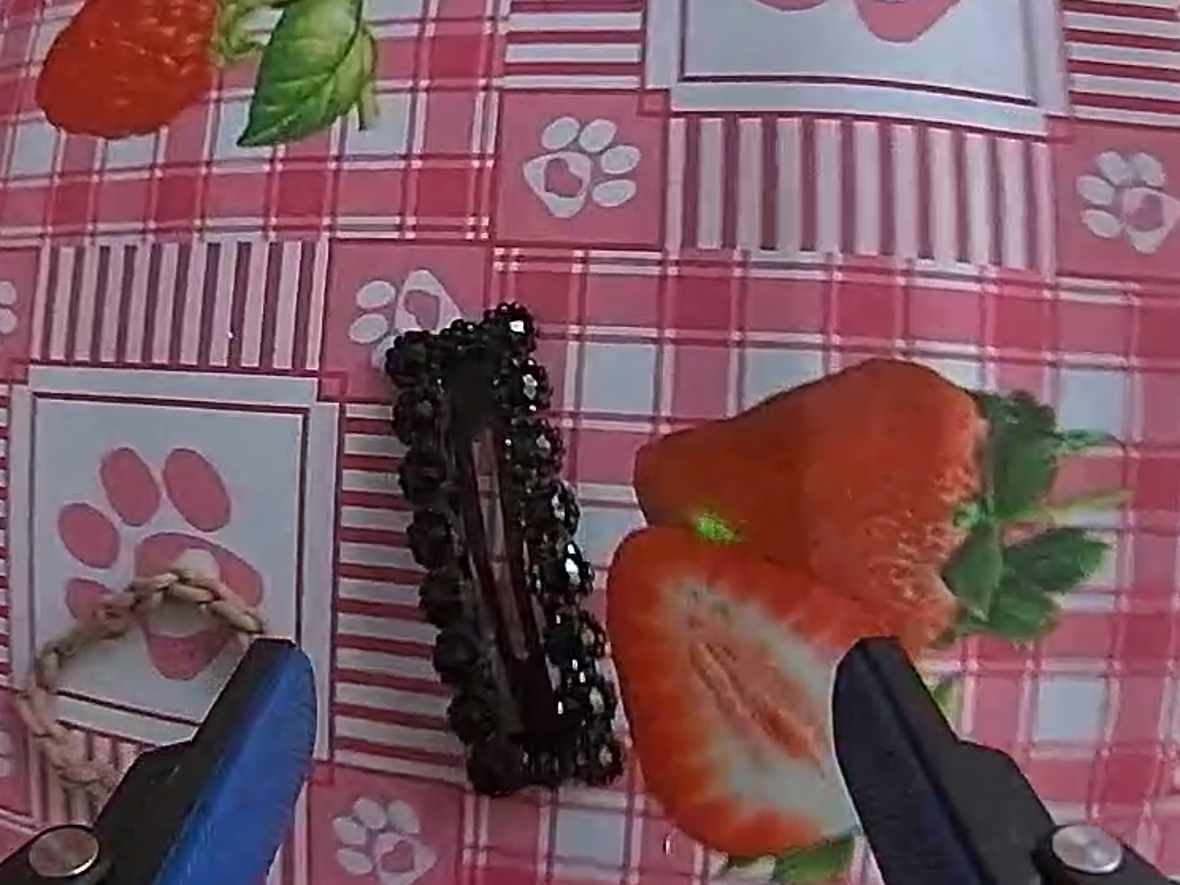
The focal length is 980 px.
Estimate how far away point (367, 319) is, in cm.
16.9
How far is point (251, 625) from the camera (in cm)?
16.4
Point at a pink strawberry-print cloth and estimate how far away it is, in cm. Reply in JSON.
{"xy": [812, 11], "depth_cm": 16.0}
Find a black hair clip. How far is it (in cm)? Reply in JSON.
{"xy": [495, 513], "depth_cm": 15.6}
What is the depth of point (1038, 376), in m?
0.150
